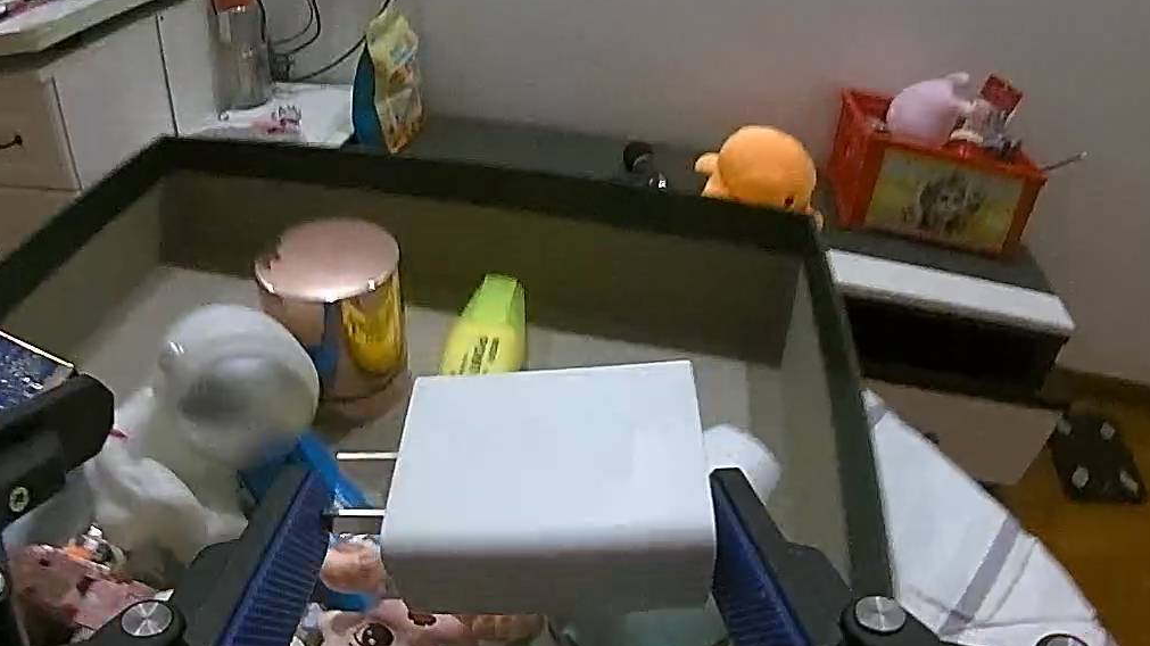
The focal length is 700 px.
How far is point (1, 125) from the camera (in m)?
0.820
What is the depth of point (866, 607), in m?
0.071
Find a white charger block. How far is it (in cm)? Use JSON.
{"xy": [543, 490], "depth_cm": 10.1}
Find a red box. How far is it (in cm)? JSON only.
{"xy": [909, 188], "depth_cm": 90.2}
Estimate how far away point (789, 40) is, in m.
1.025
